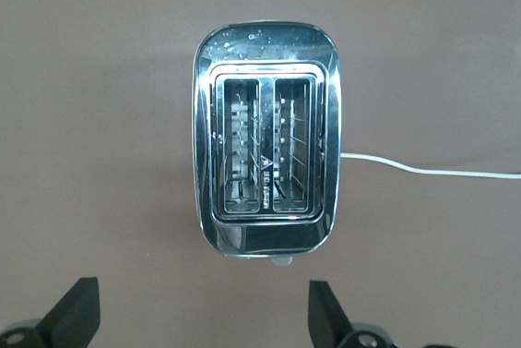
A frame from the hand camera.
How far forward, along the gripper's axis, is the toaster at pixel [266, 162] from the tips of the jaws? 0.219 m
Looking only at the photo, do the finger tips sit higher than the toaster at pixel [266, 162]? no
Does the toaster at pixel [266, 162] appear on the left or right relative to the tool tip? right
